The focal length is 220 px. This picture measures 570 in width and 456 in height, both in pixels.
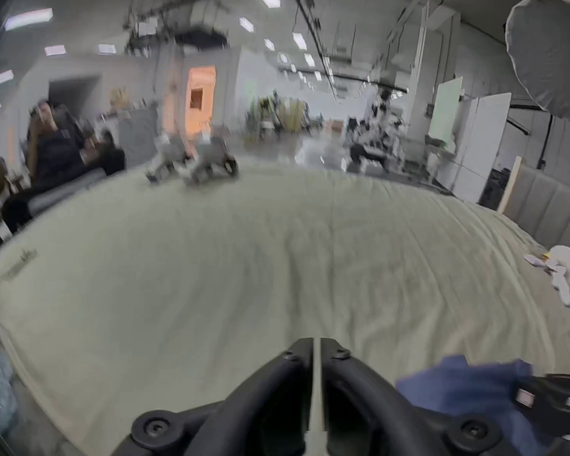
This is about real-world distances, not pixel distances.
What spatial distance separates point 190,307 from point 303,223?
0.304 metres

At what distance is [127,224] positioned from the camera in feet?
1.437

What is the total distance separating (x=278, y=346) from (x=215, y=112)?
7.441 meters

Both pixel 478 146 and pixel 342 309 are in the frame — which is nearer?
pixel 342 309

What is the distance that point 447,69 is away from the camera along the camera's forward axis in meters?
3.669

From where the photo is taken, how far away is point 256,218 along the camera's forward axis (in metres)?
0.495

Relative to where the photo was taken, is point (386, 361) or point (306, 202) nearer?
point (386, 361)

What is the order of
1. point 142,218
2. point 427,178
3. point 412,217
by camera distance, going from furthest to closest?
point 427,178, point 412,217, point 142,218

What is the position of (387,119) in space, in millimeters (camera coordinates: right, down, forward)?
(1789, -2020, 3397)

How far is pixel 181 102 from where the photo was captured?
605.0 centimetres

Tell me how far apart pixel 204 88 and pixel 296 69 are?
3.046m

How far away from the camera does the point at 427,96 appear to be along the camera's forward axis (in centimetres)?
418.0

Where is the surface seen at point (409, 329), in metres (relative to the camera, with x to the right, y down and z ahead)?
(0.168, 0.139, 0.247)

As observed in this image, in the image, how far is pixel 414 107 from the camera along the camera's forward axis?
4.417 meters

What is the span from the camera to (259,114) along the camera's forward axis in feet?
19.117

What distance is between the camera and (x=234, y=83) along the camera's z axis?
573.4cm

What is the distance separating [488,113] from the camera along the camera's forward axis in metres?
1.847

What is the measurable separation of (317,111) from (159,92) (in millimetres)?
5155

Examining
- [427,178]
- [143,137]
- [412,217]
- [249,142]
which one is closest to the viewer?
[412,217]

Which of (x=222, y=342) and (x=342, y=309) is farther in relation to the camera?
(x=342, y=309)

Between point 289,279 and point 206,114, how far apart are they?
24.505ft

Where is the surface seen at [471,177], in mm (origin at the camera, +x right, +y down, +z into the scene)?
(2577, -790, 2278)

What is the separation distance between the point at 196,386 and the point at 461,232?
779 mm
